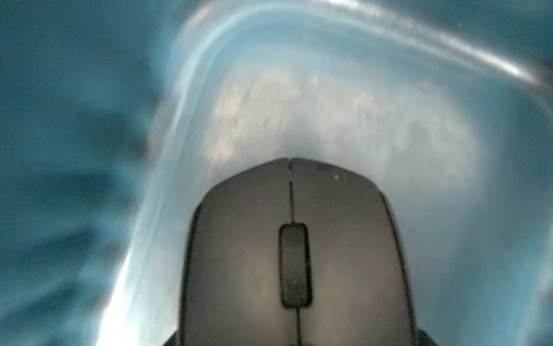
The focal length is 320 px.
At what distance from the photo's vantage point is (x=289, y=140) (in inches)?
3.91

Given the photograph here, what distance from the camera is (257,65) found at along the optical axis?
0.10 meters

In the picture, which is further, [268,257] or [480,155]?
[480,155]

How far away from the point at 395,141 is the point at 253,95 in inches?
1.84

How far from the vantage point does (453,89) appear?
0.10 m

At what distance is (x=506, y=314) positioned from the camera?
9.8cm

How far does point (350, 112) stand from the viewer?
98 millimetres

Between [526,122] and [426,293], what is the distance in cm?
6.1

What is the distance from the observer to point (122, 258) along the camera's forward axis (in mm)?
104

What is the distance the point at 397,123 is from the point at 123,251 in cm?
9.3

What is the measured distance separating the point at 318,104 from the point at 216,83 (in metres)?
0.03

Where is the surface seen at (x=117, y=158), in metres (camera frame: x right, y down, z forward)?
(-0.048, -0.004, 0.102)

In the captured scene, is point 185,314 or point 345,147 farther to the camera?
point 345,147

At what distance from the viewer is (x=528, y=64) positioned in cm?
9.3

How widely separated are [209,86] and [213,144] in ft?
0.06

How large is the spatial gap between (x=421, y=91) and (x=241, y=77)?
57 millimetres

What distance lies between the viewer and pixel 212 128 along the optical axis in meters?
0.10

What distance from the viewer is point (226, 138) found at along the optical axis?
101 millimetres

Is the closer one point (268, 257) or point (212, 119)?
point (268, 257)

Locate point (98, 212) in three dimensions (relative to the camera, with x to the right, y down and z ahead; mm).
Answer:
(-54, 11, 103)

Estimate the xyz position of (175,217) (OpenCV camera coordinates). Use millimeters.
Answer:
(-31, 13, 102)
